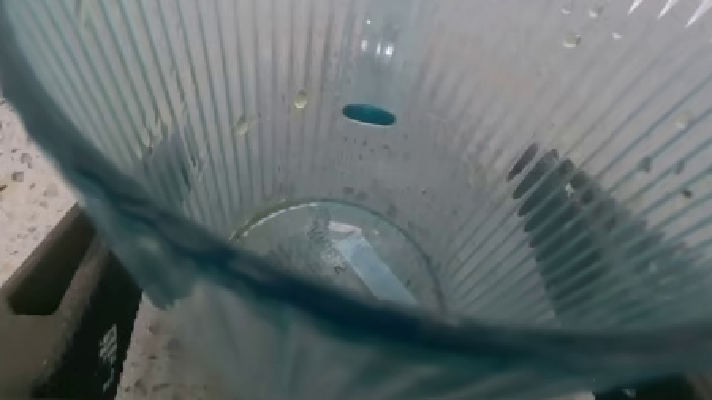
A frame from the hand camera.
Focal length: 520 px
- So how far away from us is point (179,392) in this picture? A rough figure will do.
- 5 in
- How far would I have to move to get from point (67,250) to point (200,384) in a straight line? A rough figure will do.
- 2 in
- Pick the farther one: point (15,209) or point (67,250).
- point (15,209)
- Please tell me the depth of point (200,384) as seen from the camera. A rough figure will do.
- 5 in
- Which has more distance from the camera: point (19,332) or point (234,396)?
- point (234,396)
